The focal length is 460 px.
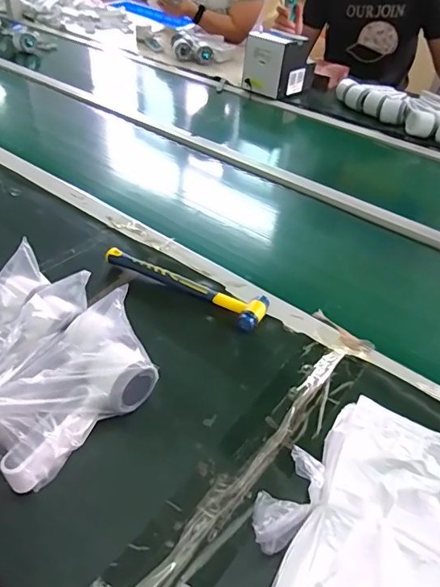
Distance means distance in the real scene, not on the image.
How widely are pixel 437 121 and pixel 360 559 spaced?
3.369 feet

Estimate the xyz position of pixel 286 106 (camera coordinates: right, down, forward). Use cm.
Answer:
(18.3, -51.1, 125.8)

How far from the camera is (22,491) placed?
16.72 inches

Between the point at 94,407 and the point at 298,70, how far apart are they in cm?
112.9

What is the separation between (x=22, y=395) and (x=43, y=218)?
1.387 ft

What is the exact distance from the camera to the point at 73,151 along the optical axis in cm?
200.1

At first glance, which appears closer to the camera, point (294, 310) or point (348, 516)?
point (348, 516)

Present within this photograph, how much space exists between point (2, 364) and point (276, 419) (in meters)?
0.291

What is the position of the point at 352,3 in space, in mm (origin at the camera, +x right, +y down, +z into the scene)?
(433, -945, 1493)

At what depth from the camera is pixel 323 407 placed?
50.3 centimetres

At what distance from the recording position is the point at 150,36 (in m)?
1.598

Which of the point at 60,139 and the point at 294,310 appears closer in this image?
the point at 294,310

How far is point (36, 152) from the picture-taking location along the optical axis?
6.249 feet

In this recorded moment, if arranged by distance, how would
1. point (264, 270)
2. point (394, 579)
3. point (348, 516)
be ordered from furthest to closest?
point (264, 270), point (348, 516), point (394, 579)

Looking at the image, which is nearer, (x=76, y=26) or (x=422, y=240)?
(x=422, y=240)

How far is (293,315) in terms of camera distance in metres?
0.621

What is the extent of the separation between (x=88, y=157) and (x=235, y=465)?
1.876 m

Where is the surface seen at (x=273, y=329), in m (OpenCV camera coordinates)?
(0.069, 0.047, 0.598)

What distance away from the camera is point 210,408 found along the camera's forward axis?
1.673ft

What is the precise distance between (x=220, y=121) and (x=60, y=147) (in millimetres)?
722

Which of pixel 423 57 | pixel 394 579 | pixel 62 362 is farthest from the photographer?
pixel 423 57

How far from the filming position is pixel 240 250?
29.12 inches

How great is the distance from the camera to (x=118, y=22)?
68.80 inches
